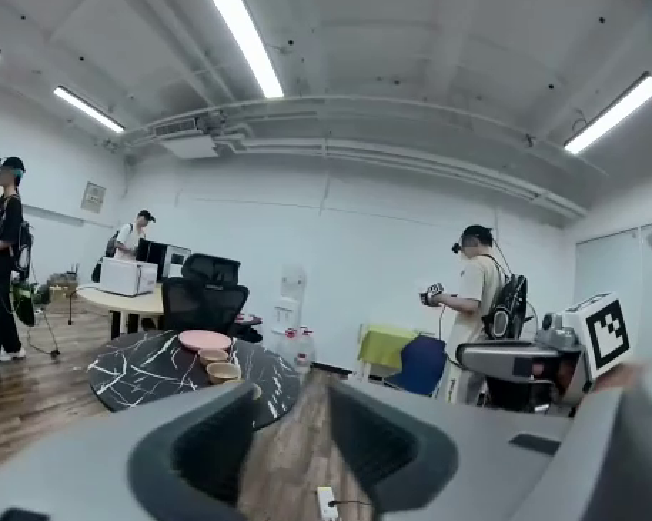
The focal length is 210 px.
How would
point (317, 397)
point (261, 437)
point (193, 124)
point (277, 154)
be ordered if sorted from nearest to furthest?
point (261, 437) → point (317, 397) → point (193, 124) → point (277, 154)

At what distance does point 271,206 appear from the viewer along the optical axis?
3013 mm

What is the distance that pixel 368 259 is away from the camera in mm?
2810

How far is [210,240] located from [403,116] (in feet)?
10.338

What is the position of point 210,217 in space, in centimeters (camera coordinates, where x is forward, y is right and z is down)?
(307.8, -179.9, -71.0)

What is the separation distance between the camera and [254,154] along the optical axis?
10.432 feet

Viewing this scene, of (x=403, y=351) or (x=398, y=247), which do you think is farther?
(x=398, y=247)

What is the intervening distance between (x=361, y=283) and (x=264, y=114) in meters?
2.618

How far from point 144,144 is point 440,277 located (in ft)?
18.607

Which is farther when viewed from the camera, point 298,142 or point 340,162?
point 340,162

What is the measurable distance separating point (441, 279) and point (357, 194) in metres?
1.579

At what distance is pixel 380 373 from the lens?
241.1cm

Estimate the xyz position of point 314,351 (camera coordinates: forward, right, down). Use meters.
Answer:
(2.586, -0.124, 1.158)

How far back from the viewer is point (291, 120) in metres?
2.871

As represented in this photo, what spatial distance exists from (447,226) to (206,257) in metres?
2.948

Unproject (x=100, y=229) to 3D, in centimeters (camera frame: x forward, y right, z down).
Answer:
(301.1, -456.4, -77.5)

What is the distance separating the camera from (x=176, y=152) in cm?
294.3

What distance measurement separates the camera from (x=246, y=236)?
296.7 cm

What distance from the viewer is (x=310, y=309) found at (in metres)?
2.747

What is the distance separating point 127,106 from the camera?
222.2cm

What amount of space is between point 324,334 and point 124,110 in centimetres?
477.7

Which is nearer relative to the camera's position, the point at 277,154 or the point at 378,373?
the point at 378,373

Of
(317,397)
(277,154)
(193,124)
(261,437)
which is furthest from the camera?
(277,154)
